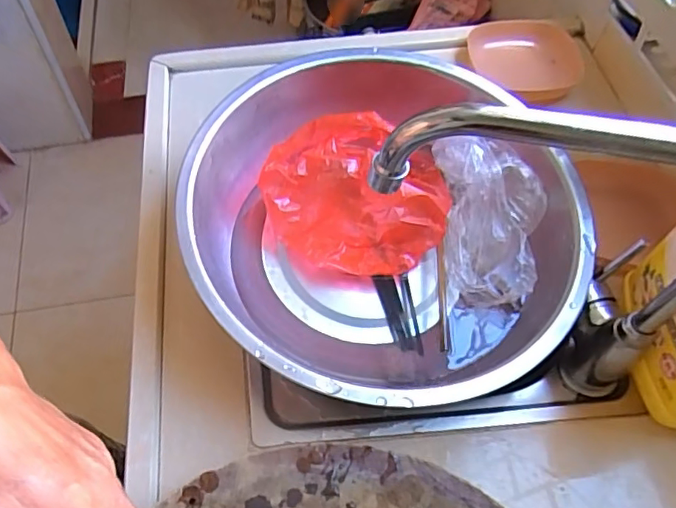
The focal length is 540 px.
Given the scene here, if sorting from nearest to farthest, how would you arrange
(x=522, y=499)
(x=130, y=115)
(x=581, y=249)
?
(x=522, y=499) → (x=581, y=249) → (x=130, y=115)

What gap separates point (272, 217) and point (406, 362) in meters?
0.204

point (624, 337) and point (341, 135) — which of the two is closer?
point (624, 337)

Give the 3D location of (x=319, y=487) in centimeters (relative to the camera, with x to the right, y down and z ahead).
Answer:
(-1.5, 17.9, 41.3)

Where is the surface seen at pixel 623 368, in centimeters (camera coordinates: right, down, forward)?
(24.4, 10.0, 50.3)

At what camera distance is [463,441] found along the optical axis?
489 mm

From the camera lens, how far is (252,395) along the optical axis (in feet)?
1.652

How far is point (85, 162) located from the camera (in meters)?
1.727

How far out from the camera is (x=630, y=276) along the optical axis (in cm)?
55.2

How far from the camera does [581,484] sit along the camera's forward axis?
483 mm

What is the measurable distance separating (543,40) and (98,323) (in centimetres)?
126.4

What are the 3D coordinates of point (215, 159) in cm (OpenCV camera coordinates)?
(-12.9, -9.9, 55.8)

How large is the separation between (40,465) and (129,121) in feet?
5.884

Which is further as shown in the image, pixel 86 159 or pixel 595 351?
pixel 86 159

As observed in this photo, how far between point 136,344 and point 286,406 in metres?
0.156

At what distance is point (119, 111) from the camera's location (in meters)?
1.848

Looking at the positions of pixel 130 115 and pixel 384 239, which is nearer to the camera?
pixel 384 239

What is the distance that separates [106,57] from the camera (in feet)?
6.968

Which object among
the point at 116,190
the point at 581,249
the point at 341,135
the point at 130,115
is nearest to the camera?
the point at 581,249

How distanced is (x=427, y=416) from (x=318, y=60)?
387 millimetres

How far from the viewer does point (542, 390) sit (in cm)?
54.5

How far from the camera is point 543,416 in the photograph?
20.39 inches

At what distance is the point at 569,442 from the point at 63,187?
1.662 meters
